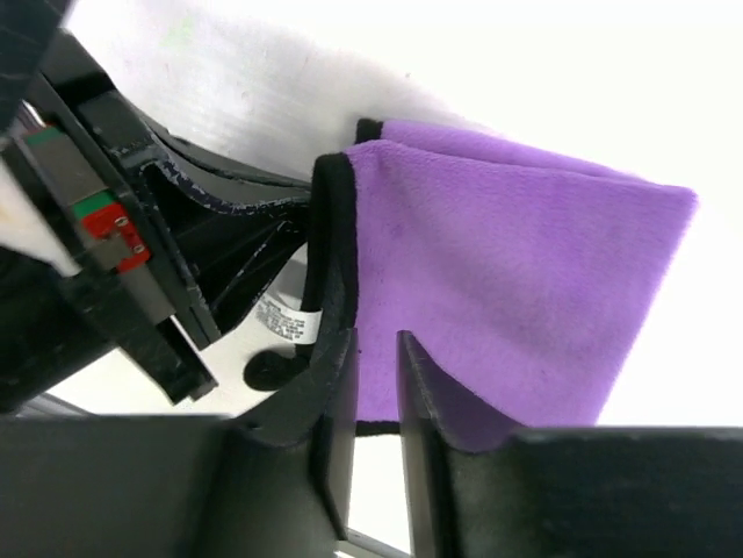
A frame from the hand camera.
* **TCP approach offset of the purple towel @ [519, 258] (centimeters):** 5.0
* **lateral correction for the small white label:** left
* **L/R of the purple towel w.r.t. gripper:** right
* **TCP to the small white label along tool axis (centimeters):** 4.9
